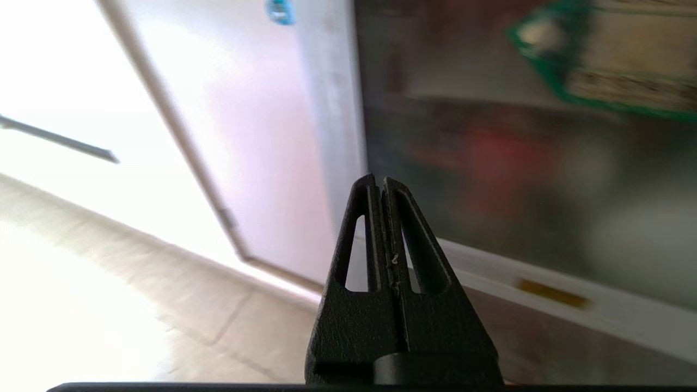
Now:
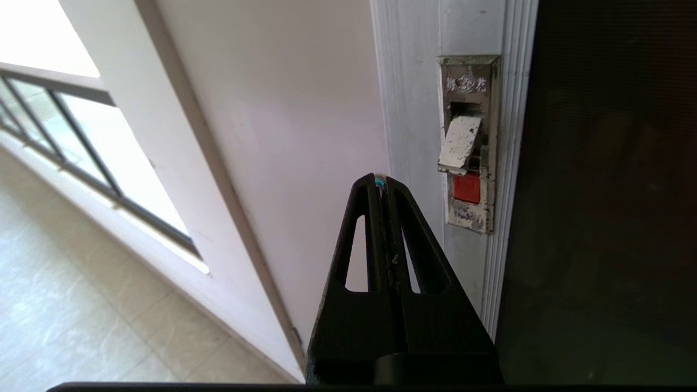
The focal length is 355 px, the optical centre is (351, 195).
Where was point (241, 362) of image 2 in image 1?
[178, 266]
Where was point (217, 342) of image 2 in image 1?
[150, 253]
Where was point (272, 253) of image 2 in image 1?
[191, 127]
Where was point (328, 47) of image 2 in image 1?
out of view
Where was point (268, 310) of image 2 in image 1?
[196, 195]
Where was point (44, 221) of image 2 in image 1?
out of view
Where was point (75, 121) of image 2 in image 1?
out of view
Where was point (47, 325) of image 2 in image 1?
out of view
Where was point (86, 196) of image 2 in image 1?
out of view
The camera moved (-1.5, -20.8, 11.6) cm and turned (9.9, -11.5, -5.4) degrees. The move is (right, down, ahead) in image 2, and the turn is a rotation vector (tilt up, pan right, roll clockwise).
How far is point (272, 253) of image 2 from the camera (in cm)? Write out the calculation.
Match in image 1: (191, 127)
Lens distortion: small
Without the rotation = (191, 127) rotated by (-9.9, 11.5, 5.4) degrees = (276, 181)
Parallax in y = 181 - 253 = -72 px
Pixels from centre = 181 - 195 = -14 px
Depth = (focal length * move down - pixels from centre * move ahead) / parallax = (355 * (-20.8) - (-14) * 11.6) / (-72) = (-7384 - (-162.4)) / (-72) = -7221.6 / (-72) = 100.3 cm
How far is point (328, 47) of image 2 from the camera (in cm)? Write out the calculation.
Match in image 1: out of view, so can't triangulate
Depth by eye ~ 45.9 cm
